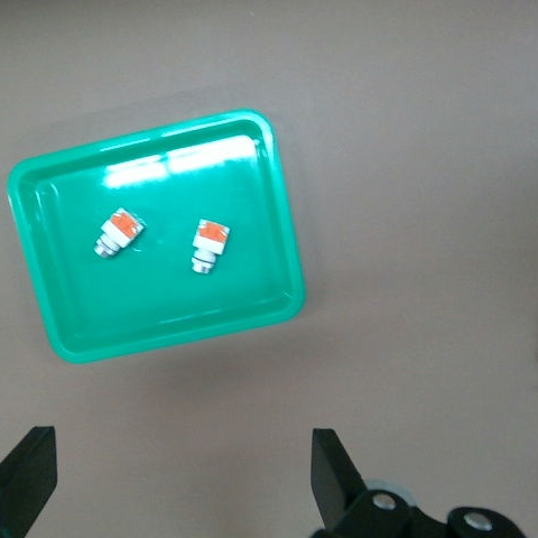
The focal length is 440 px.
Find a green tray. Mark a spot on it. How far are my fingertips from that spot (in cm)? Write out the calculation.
Where the fingertips would meet: pixel (185, 438), depth ≈ 16.4 cm
Green tray: pixel (213, 168), depth ≈ 54.6 cm
Forward = object depth − fingertip depth = 54.6 − 16.4 = 38.2 cm
Right of the fingertips ≈ 1.1 cm
Down from the fingertips ≈ -19.5 cm
Straight-line distance = √(forward² + right² + down²) = √(38.2² + 1.1² + (-19.5)²) = 42.9 cm
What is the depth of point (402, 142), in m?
0.540
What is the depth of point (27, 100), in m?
0.540
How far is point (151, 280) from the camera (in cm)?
56.8
